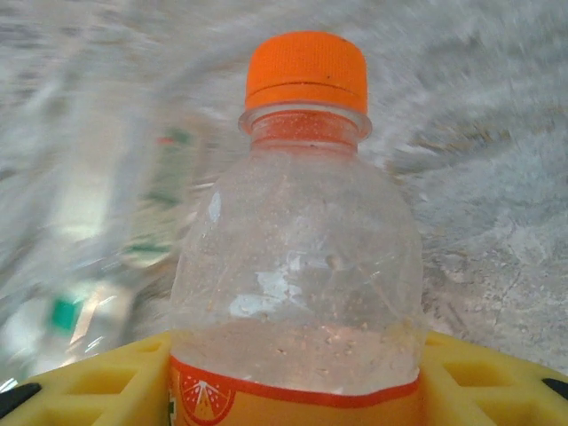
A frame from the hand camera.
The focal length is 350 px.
Given 9 centimetres, is the bottle @ (297, 275) nearer the camera than that? Yep
Given 39 centimetres, is point (192, 31) nearer the camera than that? Yep
Given 10 centimetres, is point (264, 270) nearer the camera than that? Yep
